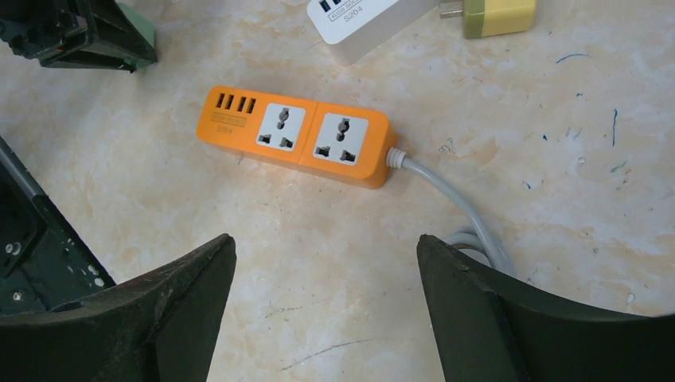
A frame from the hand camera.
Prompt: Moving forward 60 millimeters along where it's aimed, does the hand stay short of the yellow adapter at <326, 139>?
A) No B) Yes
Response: B

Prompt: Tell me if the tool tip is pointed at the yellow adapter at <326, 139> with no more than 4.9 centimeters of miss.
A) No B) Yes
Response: B

